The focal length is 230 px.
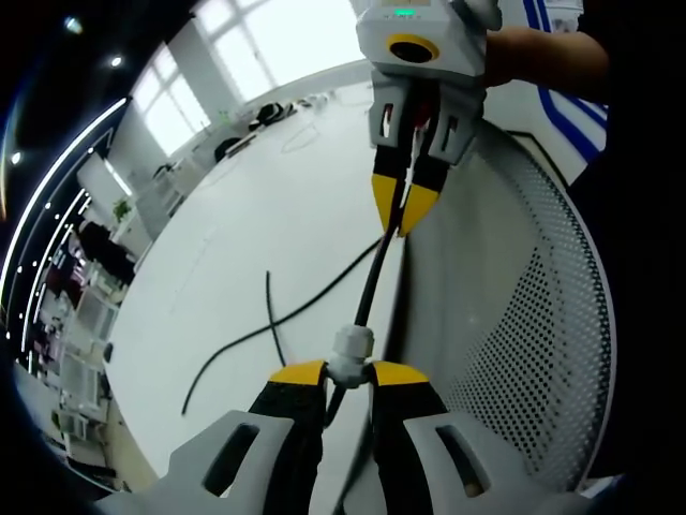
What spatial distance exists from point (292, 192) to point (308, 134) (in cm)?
46.0

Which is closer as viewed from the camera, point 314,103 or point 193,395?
point 193,395

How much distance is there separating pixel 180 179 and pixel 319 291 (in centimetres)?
327.2

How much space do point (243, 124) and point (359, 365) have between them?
2166 mm

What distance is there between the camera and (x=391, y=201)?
0.532 feet

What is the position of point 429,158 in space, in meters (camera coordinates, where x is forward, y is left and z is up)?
(0.136, -0.056, 0.069)

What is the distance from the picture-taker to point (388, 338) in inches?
11.47

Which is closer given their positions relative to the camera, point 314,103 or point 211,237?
point 211,237

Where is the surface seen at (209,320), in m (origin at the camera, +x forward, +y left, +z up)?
(0.416, 0.298, -0.132)

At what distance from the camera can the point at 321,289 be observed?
1.228ft

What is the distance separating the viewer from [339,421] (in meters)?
0.241

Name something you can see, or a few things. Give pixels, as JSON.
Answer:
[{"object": "white cable gland", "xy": [351, 352]}, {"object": "black cable", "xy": [370, 283]}]

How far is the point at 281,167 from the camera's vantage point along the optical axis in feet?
2.407

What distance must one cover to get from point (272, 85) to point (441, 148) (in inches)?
106.60

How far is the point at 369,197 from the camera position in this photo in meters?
0.475

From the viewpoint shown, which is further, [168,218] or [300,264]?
[168,218]

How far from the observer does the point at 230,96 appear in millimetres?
1984

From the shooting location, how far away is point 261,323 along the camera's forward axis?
37.2cm
